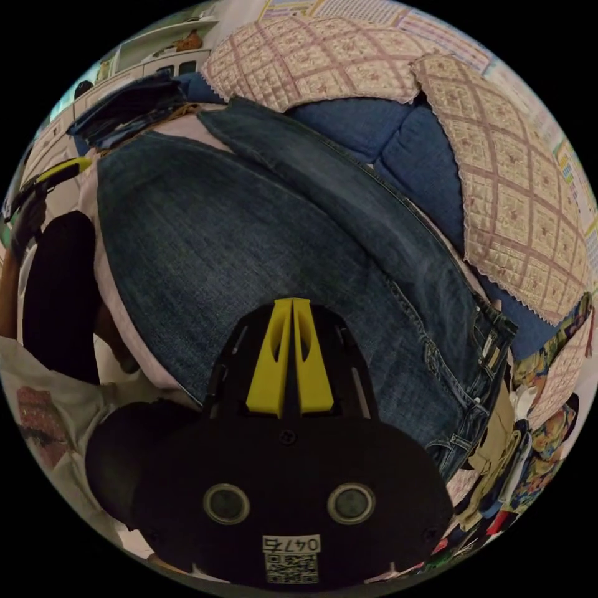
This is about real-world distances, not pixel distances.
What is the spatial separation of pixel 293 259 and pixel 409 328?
0.771 ft

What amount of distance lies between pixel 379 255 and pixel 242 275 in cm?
24.3

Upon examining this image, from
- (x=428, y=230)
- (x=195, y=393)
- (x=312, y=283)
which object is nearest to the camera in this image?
(x=195, y=393)

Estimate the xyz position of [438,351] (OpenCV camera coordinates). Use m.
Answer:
(0.271, 0.097, 0.274)

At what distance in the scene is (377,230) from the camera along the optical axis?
317 millimetres

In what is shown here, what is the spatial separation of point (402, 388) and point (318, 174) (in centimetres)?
50.3

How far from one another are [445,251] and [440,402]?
1.476 feet

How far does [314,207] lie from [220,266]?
0.21m

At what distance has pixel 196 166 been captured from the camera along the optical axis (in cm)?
28.1

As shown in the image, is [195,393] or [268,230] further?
[268,230]

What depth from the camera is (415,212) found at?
454 millimetres

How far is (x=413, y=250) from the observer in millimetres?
371

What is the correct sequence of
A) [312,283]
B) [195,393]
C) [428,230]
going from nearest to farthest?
[195,393], [312,283], [428,230]

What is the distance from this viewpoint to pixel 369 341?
0.25 meters

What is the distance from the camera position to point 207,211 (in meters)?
0.26

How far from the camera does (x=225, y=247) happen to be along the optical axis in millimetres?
248

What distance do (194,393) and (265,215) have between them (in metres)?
0.30

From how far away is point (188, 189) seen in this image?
0.26 meters

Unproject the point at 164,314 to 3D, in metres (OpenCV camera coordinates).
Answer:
(-0.189, 0.017, 0.198)

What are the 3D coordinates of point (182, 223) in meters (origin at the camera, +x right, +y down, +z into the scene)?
(-0.202, -0.133, 0.240)

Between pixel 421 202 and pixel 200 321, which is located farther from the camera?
pixel 421 202

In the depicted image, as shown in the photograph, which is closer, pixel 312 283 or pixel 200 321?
pixel 200 321

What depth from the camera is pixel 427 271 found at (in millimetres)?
360
